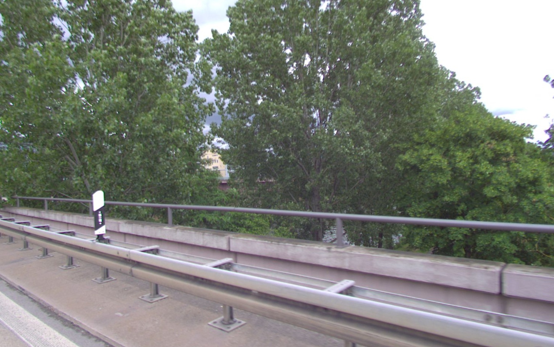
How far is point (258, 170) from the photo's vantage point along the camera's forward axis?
1066 inches

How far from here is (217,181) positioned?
2025cm

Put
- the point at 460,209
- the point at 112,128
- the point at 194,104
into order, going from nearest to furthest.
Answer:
the point at 112,128 → the point at 194,104 → the point at 460,209

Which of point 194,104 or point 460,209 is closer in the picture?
point 194,104

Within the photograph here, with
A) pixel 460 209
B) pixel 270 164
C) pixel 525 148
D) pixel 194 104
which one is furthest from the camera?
pixel 270 164

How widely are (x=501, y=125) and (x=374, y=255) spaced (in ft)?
76.4

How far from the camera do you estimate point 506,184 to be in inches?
692

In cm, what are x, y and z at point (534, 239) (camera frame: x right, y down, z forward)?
(1170, 295, 1820)

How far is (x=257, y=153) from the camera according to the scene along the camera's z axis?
24372mm

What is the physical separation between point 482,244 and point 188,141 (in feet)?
52.2

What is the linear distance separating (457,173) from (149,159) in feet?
52.7

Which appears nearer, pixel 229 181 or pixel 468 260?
pixel 468 260

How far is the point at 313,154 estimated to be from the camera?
26.8 metres

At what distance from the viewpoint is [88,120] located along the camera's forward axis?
11765 millimetres

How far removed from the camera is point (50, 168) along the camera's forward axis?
523 inches

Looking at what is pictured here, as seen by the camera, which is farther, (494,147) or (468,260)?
(468,260)

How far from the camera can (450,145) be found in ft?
69.0

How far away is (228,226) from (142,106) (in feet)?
24.1

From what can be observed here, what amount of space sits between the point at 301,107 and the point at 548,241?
568 inches

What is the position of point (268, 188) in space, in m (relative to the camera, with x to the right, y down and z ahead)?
(-0.67, 1.04, 28.16)

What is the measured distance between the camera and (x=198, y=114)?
639 inches

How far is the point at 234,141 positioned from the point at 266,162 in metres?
2.58

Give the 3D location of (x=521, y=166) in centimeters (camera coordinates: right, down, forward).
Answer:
(1089, -29, 1780)
